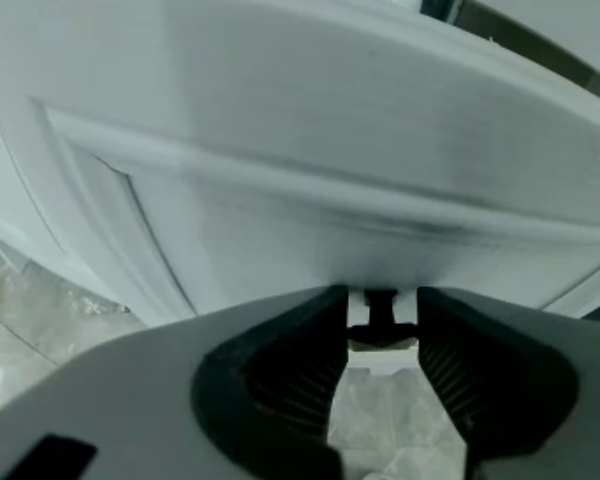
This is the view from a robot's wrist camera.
- point x=166, y=196 observed depth: 9.0 centimeters
- distance between point x=329, y=95 and point x=194, y=234: 7.2 centimeters
- extra depth of point x=393, y=299 over point x=382, y=143: 4.5 centimeters
- Euclidean point x=393, y=299–point x=287, y=157: 7.3 centimeters
- sensor-to-point x=329, y=95 distance: 5.5 centimeters
- foreground pick, point x=287, y=157 vs point x=194, y=234: point x=287, y=157
